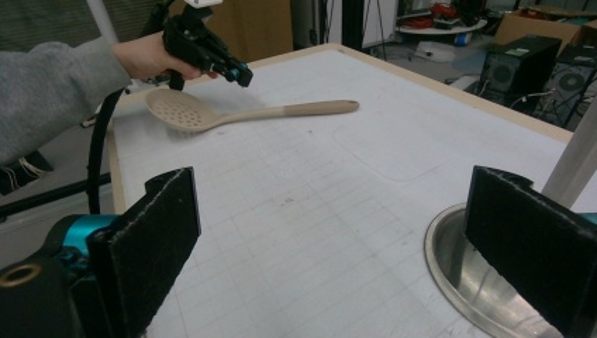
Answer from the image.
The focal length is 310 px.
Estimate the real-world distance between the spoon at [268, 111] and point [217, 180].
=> 164 mm.
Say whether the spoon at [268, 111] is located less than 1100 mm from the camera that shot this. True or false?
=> True.
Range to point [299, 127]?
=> 465 mm.
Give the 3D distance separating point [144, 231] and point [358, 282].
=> 224 mm.
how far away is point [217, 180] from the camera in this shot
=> 377 mm.
